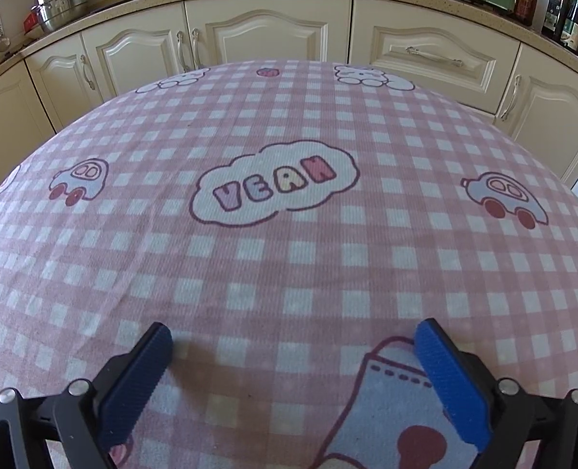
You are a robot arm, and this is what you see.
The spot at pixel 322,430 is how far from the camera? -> 8.7 cm, roughly.
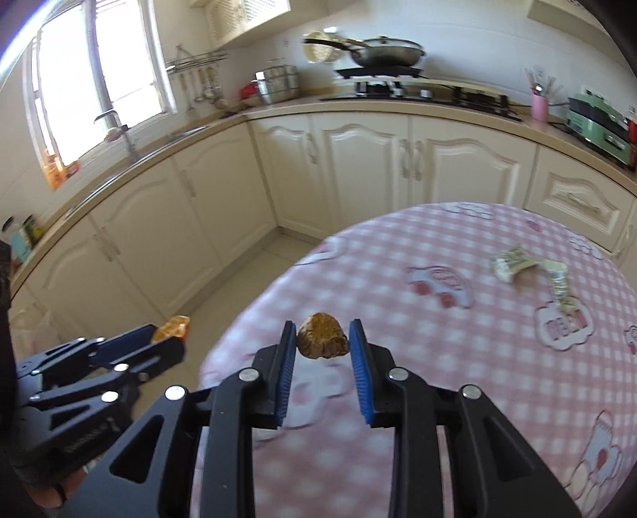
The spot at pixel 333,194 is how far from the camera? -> 104.1 cm, roughly.
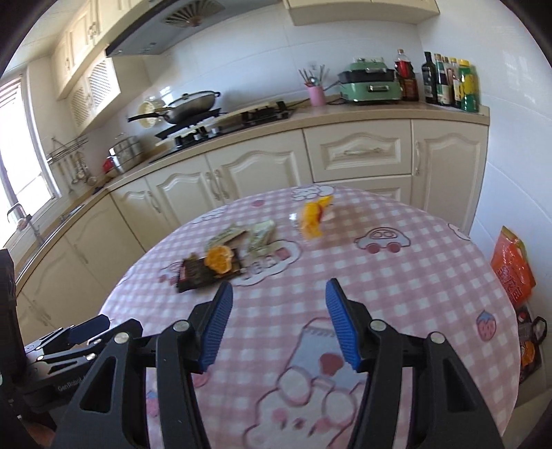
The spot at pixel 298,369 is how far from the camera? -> 14.7 cm, roughly.
